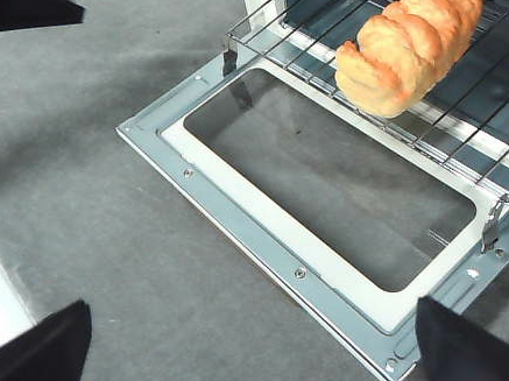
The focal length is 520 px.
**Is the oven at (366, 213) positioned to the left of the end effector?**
No

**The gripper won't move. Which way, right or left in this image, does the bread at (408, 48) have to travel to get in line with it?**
Left

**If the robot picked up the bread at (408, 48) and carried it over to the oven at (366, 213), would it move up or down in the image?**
Down

